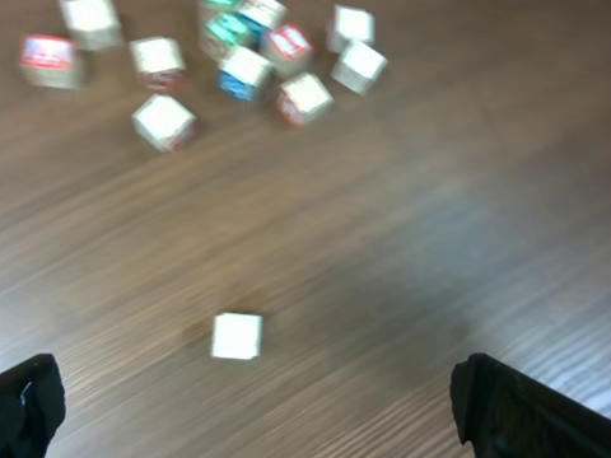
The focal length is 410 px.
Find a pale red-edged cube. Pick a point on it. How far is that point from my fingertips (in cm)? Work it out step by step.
Where the fingertips would meet: at (259, 375), depth ~ 9.5 cm
Pale red-edged cube: at (304, 97), depth ~ 36.3 cm
Forward = object depth - fingertip depth = 36.3 - 9.5 = 26.8 cm
Right of the fingertips ~ 3.7 cm
Down from the fingertips ~ -15.0 cm
Total distance = sqrt(forward**2 + right**2 + down**2) = sqrt(26.8**2 + 3.7**2 + (-15.0)**2) = 30.9 cm
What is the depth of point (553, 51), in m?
0.46
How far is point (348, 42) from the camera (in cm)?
39.2
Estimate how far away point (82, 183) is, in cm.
35.0
